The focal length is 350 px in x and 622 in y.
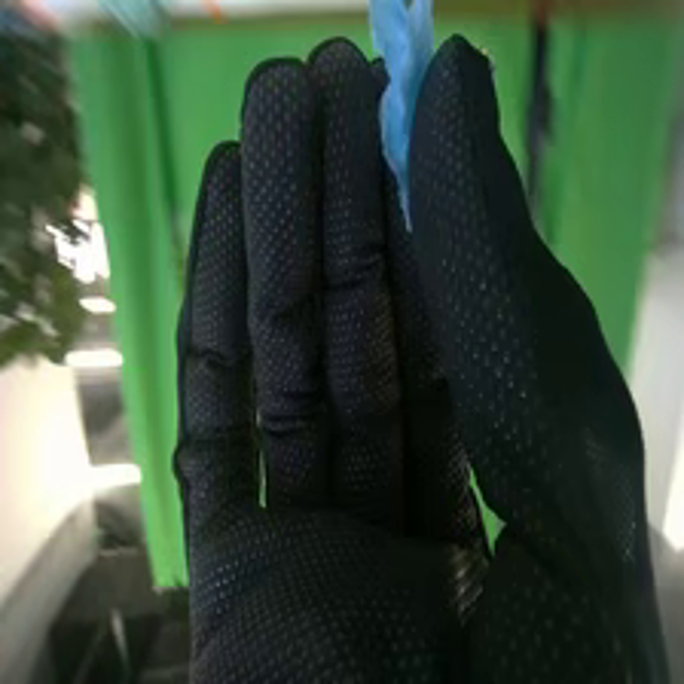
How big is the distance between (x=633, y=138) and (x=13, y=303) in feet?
11.60

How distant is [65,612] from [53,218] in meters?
2.06

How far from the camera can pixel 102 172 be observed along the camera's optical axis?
1.16 m

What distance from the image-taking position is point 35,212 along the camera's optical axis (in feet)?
7.82

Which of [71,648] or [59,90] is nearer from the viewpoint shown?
[59,90]

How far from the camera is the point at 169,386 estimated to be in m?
1.30

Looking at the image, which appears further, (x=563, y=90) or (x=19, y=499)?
(x=19, y=499)

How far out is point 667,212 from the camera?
243.7 cm

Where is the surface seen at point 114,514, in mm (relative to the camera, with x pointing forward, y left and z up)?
(3550, 2398, -1020)

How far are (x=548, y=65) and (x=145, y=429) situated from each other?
4.598 feet

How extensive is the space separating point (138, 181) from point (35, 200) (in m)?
1.83

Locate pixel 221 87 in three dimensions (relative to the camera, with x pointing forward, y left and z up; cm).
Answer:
(117.1, 42.4, 48.5)

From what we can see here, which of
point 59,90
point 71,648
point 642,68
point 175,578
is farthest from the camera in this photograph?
point 71,648

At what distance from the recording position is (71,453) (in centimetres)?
316.3

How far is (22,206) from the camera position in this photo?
7.640 feet

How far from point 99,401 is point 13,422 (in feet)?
3.22

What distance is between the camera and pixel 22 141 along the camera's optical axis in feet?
7.31

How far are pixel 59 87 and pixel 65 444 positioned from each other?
1.74 meters

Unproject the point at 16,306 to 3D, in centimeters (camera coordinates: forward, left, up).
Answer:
(239.5, 229.9, 12.9)

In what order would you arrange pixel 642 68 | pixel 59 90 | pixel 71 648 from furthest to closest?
pixel 71 648 > pixel 59 90 > pixel 642 68

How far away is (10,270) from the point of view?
2.37 m

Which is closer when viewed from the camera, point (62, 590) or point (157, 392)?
point (157, 392)

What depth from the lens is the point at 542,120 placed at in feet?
1.32
